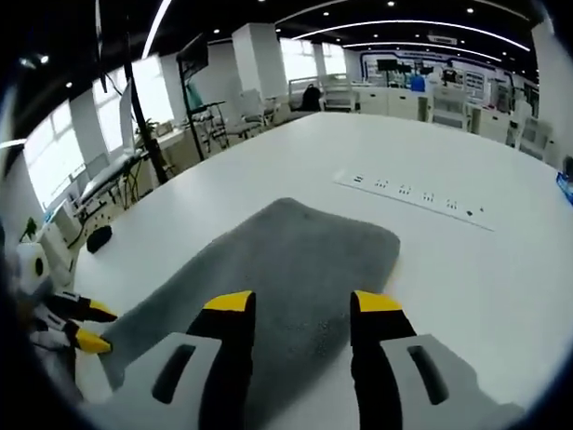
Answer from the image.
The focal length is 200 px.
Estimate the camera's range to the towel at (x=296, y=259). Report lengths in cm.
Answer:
19
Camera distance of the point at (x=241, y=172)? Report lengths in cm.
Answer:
44
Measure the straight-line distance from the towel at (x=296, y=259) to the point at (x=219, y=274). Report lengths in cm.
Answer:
8
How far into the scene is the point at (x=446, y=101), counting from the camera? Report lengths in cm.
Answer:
139
